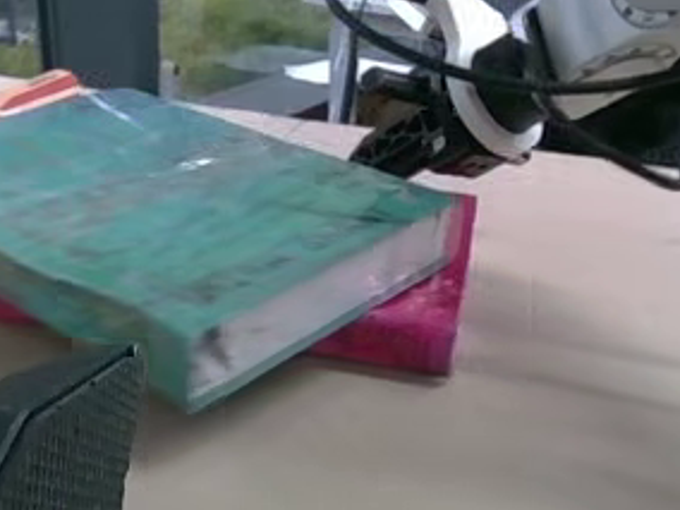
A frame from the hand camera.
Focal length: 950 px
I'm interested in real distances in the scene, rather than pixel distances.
* **distance from the spot at x=298, y=446 to the spot at x=173, y=123:** 0.235 metres
* **estimated depth of the spot at x=175, y=252:** 0.375 metres
* **estimated depth of the spot at x=298, y=446:** 0.345 metres
* **range to the spot at x=108, y=99:** 0.552 metres
* **farther object (the spot at x=73, y=369 | the spot at x=173, y=123):** the spot at x=173, y=123
* **the spot at x=662, y=255 distance from lens:** 0.520 metres
* **camera depth of the spot at x=68, y=118:** 0.520 metres
* **measured distance the spot at x=175, y=252 to the spot at x=73, y=369:** 0.291 metres
